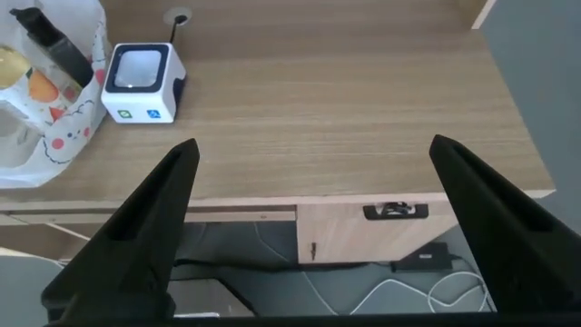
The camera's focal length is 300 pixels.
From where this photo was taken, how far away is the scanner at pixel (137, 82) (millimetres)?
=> Roughly 413 millimetres
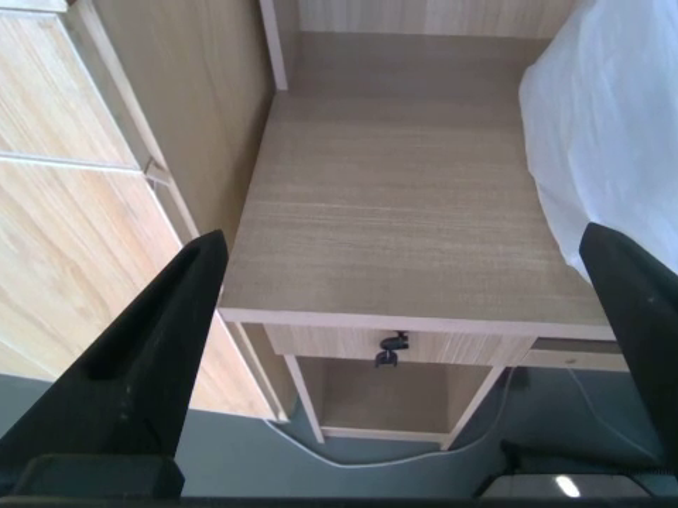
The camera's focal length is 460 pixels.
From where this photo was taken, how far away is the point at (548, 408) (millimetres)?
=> Roughly 1026 millimetres
